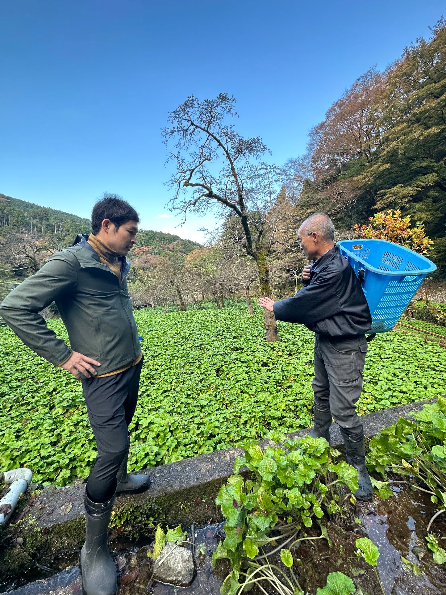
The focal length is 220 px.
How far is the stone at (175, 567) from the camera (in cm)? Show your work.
Opposite edges: (172, 542), (172, 584)
Physical size ≈ 22.4 cm
Size in pixels = 584 - 542 = 42 px
Distance = focal length · physical size / size in pixels = 220 · 22.4 / 42 = 117.3 cm
